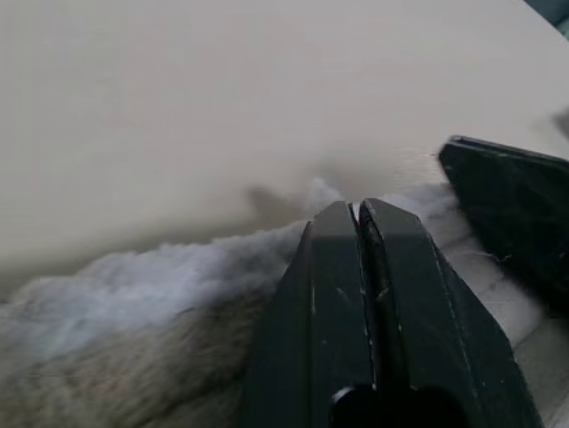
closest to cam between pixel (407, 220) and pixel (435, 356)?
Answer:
pixel (435, 356)
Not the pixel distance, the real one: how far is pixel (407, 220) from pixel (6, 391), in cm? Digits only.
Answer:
5.8
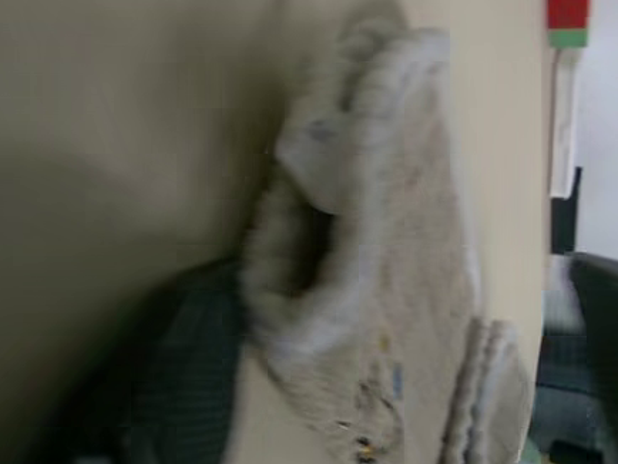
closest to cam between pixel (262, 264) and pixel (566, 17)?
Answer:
pixel (262, 264)
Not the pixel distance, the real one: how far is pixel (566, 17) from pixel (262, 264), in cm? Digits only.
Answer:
55.2
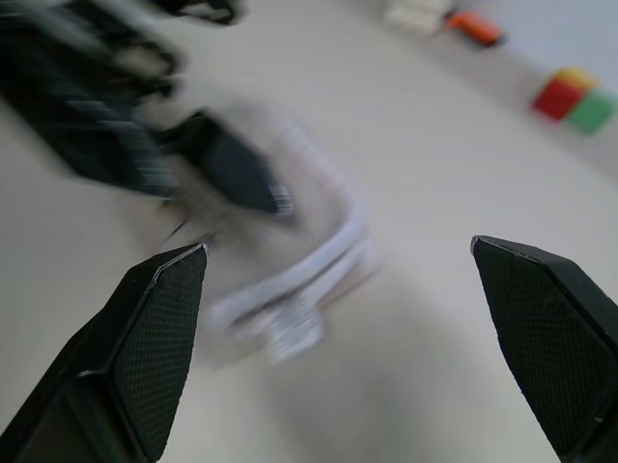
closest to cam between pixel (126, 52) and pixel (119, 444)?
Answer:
pixel (119, 444)
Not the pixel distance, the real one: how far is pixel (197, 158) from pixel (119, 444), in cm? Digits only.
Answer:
13.6
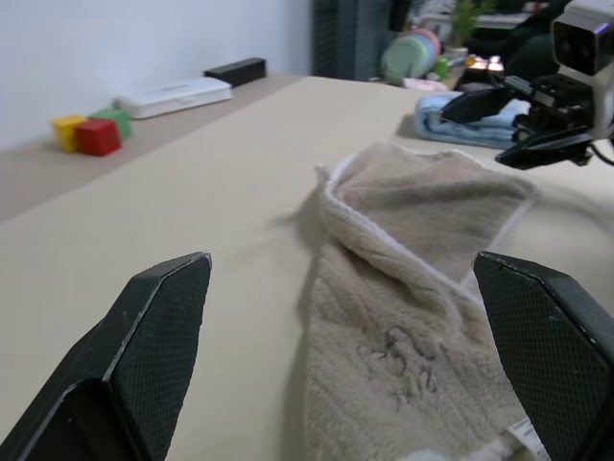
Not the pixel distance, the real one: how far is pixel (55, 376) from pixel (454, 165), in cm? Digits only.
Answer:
47.4
